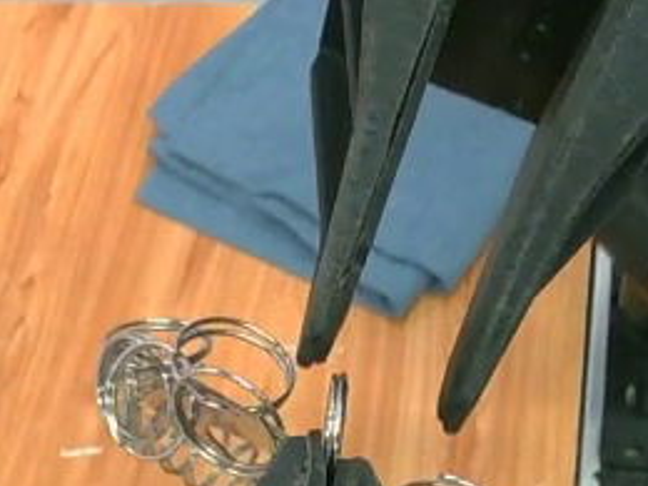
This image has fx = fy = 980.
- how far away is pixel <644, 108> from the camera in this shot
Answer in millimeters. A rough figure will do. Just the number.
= 151
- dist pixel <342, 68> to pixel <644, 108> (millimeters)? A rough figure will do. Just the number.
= 68
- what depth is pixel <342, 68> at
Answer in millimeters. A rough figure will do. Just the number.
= 200
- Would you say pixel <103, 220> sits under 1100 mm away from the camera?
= Yes
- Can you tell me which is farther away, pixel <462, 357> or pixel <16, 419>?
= pixel <16, 419>
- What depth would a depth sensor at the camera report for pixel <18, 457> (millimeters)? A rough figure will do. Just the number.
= 592
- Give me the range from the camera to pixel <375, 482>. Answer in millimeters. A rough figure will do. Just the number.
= 121
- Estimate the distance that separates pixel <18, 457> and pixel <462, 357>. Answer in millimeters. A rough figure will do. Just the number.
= 496
